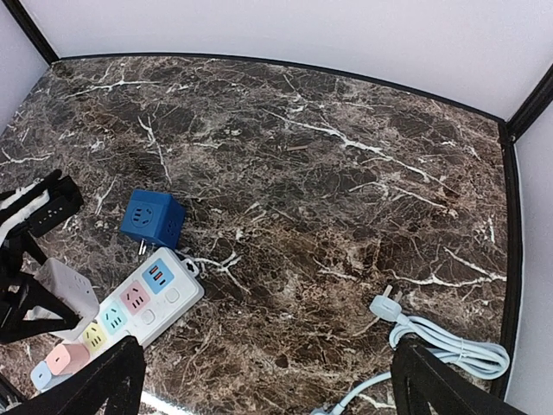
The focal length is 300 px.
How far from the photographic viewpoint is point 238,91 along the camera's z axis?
485 millimetres

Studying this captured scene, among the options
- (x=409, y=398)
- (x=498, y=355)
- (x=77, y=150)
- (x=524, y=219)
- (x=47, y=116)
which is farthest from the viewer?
(x=47, y=116)

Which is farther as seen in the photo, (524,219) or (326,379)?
(524,219)

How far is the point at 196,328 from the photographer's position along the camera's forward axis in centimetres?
34.1

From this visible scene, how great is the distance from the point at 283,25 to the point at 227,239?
0.378 m

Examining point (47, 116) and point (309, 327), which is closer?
point (309, 327)

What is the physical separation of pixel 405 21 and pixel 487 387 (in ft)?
1.803

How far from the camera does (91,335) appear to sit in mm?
313

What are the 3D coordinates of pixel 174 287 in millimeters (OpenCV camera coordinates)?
(-112, 94, 333)

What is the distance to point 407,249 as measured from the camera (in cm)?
35.7

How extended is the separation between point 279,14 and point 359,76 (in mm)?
184

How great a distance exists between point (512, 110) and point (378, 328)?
0.496 m

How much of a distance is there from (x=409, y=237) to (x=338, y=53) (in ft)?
1.128

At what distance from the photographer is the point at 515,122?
423 mm

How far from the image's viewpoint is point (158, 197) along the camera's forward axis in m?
0.348

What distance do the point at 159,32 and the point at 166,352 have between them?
60.4 centimetres

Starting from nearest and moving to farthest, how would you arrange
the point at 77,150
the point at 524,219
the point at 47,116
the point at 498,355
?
the point at 498,355 → the point at 524,219 → the point at 77,150 → the point at 47,116

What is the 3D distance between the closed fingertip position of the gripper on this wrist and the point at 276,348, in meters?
0.258

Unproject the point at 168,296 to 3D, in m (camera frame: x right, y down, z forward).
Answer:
(-0.119, 0.105, 0.328)

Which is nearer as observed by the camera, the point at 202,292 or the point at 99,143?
the point at 202,292

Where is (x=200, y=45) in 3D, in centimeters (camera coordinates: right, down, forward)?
(-14.1, -33.9, 54.4)

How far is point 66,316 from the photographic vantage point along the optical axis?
0.704ft

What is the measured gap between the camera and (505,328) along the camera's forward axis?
29.9 centimetres

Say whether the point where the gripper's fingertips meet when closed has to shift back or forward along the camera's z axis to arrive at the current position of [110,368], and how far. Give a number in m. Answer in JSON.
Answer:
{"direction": "back", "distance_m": 0.023}

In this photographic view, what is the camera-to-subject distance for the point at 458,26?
33.8 centimetres

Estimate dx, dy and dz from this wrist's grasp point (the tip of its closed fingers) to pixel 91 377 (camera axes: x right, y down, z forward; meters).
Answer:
(-0.049, -0.006, -0.031)

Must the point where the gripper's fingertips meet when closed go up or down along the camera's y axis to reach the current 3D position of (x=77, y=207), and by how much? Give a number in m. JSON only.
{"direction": "up", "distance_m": 0.052}
